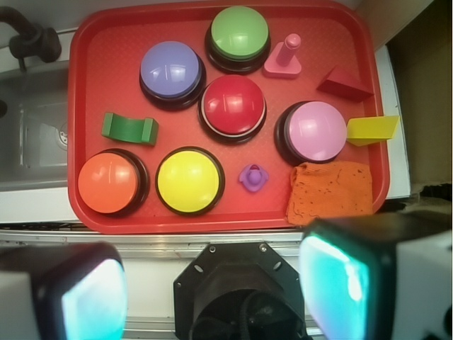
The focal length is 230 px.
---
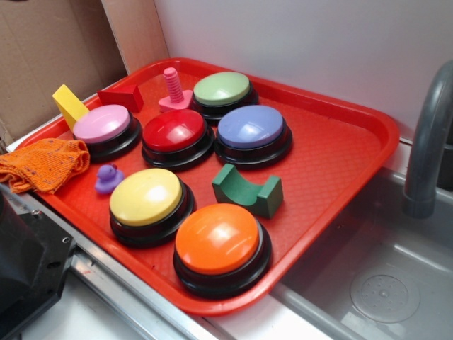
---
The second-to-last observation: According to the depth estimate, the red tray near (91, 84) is 303mm from the camera.
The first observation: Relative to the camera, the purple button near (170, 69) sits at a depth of 270mm.
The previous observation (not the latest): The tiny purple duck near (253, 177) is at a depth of 278mm.
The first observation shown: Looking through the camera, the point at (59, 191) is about 295mm away.
